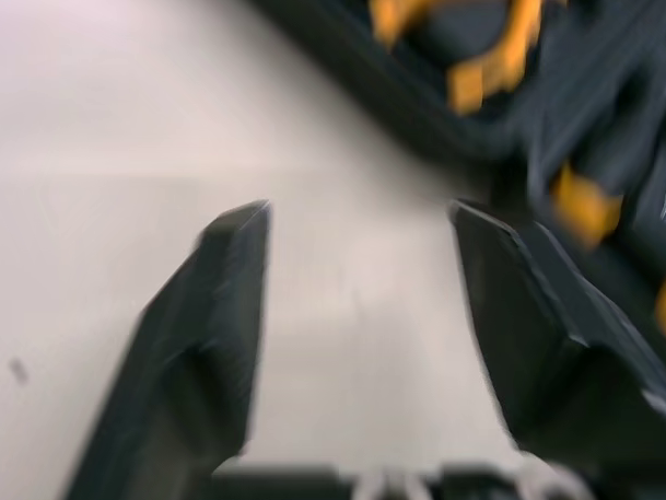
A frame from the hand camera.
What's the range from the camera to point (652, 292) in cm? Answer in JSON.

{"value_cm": 13.6}

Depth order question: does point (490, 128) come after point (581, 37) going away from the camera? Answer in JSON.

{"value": false}

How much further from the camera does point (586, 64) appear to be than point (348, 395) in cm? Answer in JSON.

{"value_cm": 5.2}

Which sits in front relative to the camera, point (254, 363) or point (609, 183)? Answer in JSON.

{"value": "point (254, 363)"}

